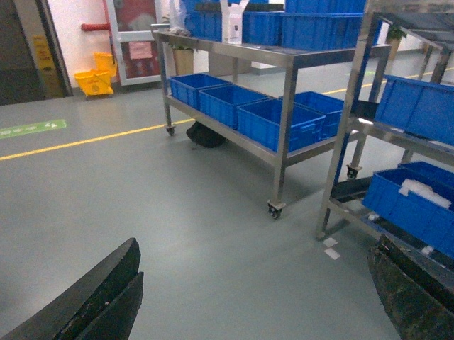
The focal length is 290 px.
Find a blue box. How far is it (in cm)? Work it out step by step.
Pixel: (416, 106)
Edges: (413, 133), (427, 83)
Size in pixels = √((427 - 413)² + (133 - 83)²) = 52 px
Real size ≈ 17.1 cm
Distance from the camera = focal length × real size / size in pixels = 290 × 17.1 / 52 = 95.4 cm
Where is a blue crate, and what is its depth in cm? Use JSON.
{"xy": [220, 102], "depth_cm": 183.5}
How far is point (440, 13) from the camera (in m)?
0.84
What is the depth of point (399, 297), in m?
0.09
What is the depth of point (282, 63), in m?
1.26
